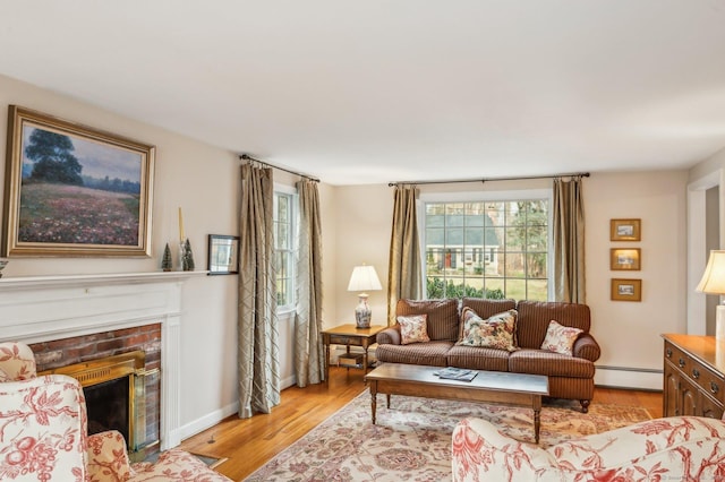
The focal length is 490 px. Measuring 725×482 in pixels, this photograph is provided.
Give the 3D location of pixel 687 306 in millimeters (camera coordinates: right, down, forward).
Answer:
(3492, 701, 5281)

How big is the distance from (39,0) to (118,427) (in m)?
2.70

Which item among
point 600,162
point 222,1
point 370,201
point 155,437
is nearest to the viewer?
point 222,1

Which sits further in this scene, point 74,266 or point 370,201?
point 370,201

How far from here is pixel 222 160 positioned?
446 cm

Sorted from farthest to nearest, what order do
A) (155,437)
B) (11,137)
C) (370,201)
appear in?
(370,201), (155,437), (11,137)

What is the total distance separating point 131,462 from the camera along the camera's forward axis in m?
3.39

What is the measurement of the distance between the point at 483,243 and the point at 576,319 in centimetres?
152

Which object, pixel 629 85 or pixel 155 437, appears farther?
pixel 155 437

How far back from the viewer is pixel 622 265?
18.1 feet

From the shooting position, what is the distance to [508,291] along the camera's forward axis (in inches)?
242

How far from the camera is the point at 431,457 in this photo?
3578 mm

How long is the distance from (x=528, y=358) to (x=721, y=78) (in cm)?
294

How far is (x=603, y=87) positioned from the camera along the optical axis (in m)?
2.78

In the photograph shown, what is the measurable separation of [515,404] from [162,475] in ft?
8.92

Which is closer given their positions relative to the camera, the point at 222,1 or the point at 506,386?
the point at 222,1

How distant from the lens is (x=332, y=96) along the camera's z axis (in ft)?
9.74

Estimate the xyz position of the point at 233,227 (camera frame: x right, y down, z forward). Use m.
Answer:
(-1.21, -0.12, 4.61)

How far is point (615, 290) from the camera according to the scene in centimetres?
552

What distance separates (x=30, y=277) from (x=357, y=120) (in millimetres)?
2228

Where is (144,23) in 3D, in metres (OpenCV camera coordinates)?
(-0.90, -0.90, 2.02)

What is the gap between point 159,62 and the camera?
245 centimetres

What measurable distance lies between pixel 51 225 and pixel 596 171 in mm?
5218
